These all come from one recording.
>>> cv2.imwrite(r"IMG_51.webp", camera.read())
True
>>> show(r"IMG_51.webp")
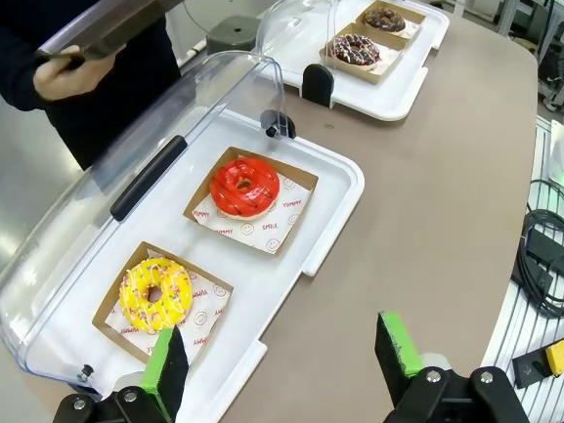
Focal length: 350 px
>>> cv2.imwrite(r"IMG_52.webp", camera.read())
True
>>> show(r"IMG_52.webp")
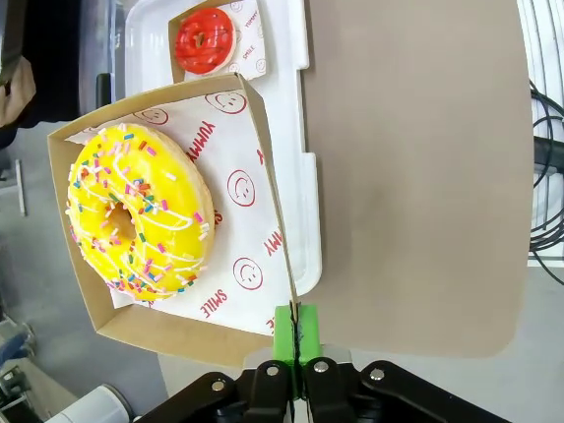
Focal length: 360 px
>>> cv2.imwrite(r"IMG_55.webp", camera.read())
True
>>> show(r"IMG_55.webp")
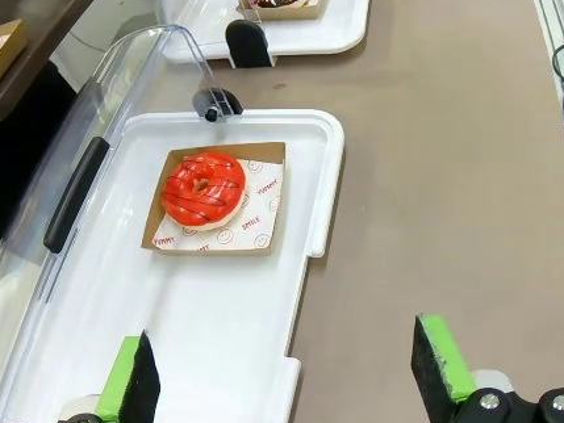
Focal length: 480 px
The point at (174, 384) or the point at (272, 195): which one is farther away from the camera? point at (272, 195)
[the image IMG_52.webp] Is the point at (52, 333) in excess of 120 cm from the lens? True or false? true
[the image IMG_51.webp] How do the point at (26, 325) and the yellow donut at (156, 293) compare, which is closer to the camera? point at (26, 325)
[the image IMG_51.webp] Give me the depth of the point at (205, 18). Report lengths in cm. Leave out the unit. 220.7
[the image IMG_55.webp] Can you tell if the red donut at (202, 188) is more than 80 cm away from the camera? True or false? false
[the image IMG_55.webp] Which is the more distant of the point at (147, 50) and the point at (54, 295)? point at (54, 295)
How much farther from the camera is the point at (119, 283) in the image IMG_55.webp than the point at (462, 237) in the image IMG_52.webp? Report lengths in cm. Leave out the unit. 12.6
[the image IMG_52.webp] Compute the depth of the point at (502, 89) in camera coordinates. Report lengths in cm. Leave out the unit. 32.1
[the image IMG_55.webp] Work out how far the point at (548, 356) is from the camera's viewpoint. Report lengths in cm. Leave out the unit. 36.5
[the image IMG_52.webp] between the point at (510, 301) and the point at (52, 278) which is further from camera point at (52, 278)
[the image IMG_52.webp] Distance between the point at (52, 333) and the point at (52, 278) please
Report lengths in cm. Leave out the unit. 73.2
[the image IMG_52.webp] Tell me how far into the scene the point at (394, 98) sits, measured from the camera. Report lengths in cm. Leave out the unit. 37.4
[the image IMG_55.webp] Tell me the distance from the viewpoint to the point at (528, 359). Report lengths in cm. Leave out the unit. 36.9
